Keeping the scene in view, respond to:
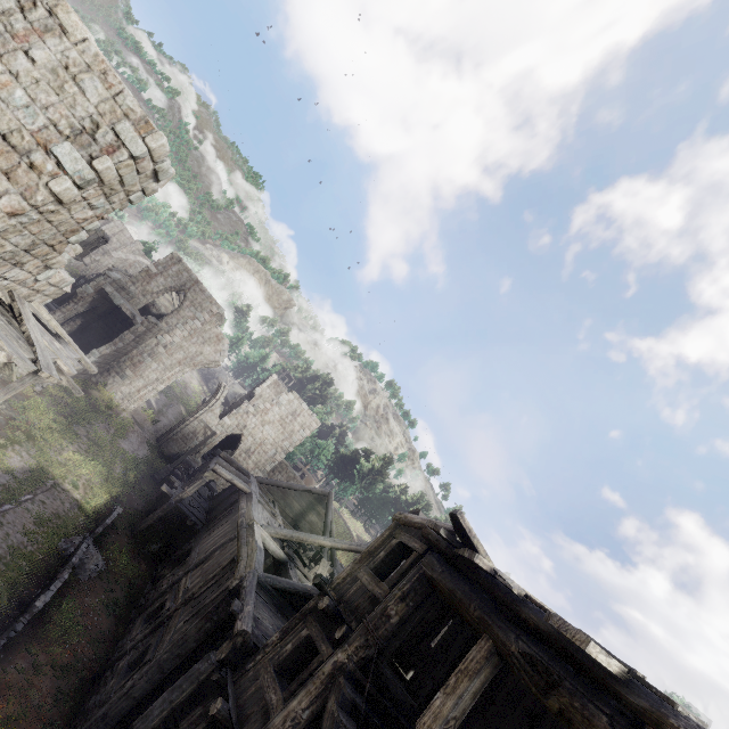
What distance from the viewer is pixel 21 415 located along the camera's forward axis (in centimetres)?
1741

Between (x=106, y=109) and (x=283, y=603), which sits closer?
(x=106, y=109)

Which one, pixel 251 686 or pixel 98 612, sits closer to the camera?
pixel 251 686

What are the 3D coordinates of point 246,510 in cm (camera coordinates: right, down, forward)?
(-569, 706, 1758)

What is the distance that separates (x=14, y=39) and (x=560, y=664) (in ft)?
44.6

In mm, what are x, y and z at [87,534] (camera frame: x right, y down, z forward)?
(-11438, 7022, 15031)

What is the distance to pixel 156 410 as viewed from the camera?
3372 centimetres

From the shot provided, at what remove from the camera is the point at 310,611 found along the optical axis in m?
8.90

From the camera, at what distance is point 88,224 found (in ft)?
29.2

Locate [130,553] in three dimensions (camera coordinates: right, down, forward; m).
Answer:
(-10.46, 8.42, 16.28)

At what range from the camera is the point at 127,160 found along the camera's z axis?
755 cm

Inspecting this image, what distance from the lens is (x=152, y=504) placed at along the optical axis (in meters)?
22.0

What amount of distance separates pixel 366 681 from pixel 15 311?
1139cm

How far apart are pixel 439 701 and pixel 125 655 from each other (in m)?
11.7

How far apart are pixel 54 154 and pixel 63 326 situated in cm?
2324

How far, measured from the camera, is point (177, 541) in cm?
2031

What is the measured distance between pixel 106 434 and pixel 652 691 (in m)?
27.2

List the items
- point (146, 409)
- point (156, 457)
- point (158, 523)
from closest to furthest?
point (158, 523) < point (156, 457) < point (146, 409)

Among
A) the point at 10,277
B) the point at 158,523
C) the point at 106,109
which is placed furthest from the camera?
the point at 158,523

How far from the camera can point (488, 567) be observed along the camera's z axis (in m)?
5.92

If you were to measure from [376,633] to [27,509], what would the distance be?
47.8 ft

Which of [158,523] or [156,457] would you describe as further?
[156,457]

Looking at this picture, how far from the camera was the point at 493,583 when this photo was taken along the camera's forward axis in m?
6.16
